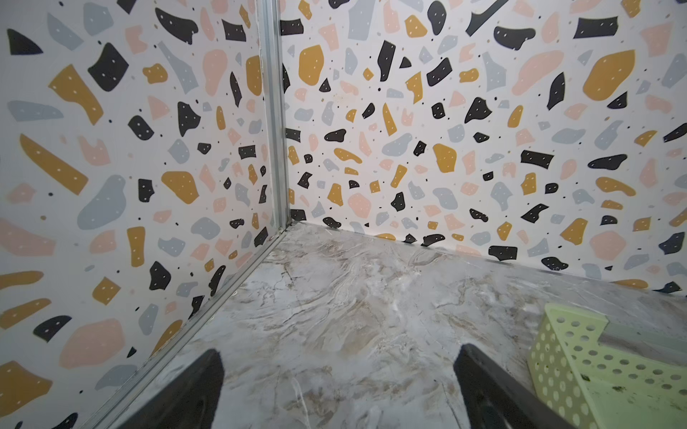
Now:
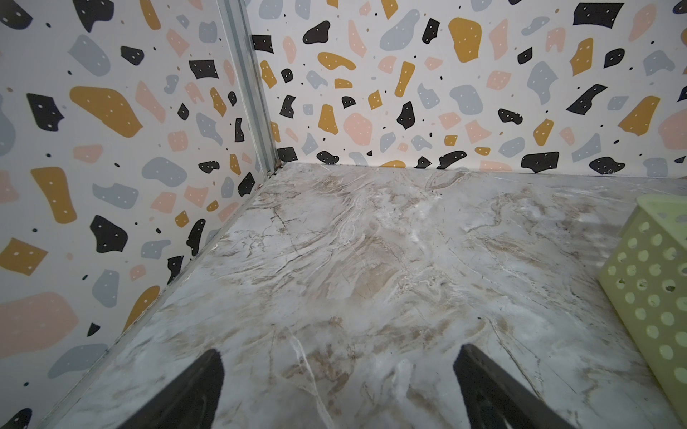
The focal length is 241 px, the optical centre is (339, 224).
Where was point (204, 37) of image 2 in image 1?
[251, 130]
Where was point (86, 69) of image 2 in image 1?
[174, 160]
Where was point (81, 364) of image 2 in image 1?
[117, 380]
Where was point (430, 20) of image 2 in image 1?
[420, 142]
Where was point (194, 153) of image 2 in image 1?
[228, 213]
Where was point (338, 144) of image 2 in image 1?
[342, 213]
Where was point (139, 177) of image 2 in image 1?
[188, 232]
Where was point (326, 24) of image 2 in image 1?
[343, 131]
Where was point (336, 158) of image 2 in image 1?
[339, 224]
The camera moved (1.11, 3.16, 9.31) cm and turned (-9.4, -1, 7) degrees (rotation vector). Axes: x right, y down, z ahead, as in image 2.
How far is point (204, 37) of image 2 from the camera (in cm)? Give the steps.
In image 1: (251, 130)
Lens distortion: small, but non-square pixels can throw off triangulation
Depth ≈ 36.5 cm
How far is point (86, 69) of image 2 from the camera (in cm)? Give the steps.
In image 1: (174, 160)
Lens distortion: small, but non-square pixels can throw off triangulation
Depth ≈ 23.9 cm
